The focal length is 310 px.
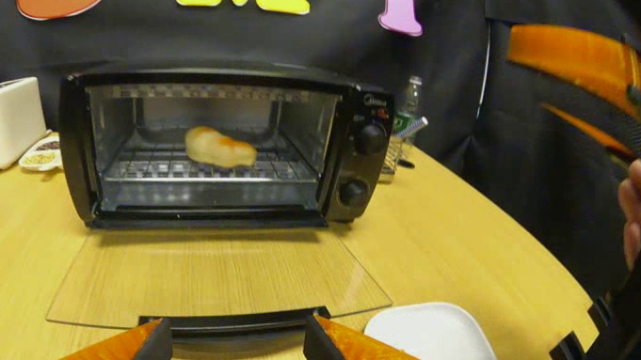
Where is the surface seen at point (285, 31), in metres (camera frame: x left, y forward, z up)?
(0.062, 0.659, 0.417)

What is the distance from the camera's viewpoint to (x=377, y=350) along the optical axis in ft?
0.342

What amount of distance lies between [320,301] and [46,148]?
1.708 feet

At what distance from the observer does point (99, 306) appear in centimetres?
17.0

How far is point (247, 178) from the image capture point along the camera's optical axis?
1.037 ft

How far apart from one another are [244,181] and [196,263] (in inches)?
4.35

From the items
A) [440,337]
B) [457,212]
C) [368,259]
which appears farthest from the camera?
[457,212]

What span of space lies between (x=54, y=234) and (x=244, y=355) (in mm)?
249

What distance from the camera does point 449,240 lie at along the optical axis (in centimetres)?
39.2

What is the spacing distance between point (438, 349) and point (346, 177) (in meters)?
0.218

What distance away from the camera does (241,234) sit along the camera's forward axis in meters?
0.312

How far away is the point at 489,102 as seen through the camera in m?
0.883

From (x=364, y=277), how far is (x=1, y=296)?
0.353 metres

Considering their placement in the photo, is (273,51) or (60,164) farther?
(273,51)

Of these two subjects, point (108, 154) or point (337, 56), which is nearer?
point (108, 154)

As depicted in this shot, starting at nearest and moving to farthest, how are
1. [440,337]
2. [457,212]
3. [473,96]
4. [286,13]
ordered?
[440,337], [457,212], [286,13], [473,96]

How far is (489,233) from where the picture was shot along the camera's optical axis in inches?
17.36

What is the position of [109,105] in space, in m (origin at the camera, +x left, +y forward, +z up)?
(0.227, 0.265, 0.101)

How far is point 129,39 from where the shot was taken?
0.516 m

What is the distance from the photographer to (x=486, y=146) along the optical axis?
946mm

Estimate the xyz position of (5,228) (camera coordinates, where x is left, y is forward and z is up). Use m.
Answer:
(0.352, 0.195, -0.059)

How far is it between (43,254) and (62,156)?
11.7 cm

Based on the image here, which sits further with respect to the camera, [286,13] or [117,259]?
[286,13]
